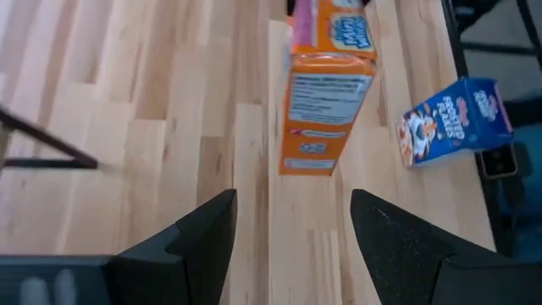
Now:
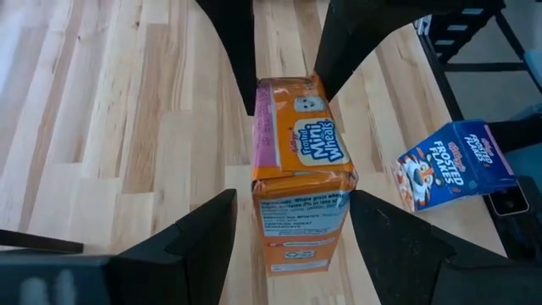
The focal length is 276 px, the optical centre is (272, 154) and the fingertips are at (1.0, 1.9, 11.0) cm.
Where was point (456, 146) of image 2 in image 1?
[464, 101]
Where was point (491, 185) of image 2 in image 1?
[489, 140]
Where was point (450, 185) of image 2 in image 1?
[451, 138]
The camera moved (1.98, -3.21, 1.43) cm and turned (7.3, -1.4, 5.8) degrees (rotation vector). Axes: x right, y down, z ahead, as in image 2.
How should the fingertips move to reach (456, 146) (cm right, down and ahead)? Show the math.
Same point in image 1: (464, 101)
Lens distortion: small
Without the rotation = (464, 101) rotated by (-7.3, 1.4, -5.8) degrees = (465, 117)
Disparity in y = 117 − 146 = -29 px
Pixels from centre = 117 − 154 = -37 px
Depth = (focal length × move down − pixels from centre × move ahead) ÷ disparity = (276 × (-3.21) − (-37) × 1.43) ÷ (-29) = (-885.96 − (-52.91)) ÷ (-29) = -833.05 ÷ (-29) = 28.7 cm
Right of the camera ≈ 19.4 cm
Down from the camera ≈ -0.8 cm
From the fingertips = (right, down, depth) − fingertips = (19.4, -0.8, 28.7) − (1.0, 1.9, 11.0) = (18.4, -2.7, 17.7) cm
Between the fingers? no
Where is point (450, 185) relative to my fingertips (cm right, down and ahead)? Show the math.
Same point in image 1: (451, 138)
Lens distortion: small
Without the rotation = (451, 138) rotated by (-7.3, 1.4, -5.8) degrees = (459, 155)
Disparity in y = 155 − 185 = -30 px
Pixels from centre = 155 − 154 = 1 px
Depth = (focal length × move down − pixels from centre × move ahead) ÷ disparity = (276 × (-3.21) − 1 × 1.43) ÷ (-30) = (-885.96 − 1.43) ÷ (-30) = -887.39 ÷ (-30) = 29.6 cm
Right of the camera ≈ 19.4 cm
Down from the camera ≈ 3.3 cm
From the fingertips = (right, down, depth) − fingertips = (19.4, 3.3, 29.6) − (1.0, 1.9, 11.0) = (18.4, 1.4, 18.6) cm
Between the fingers? no
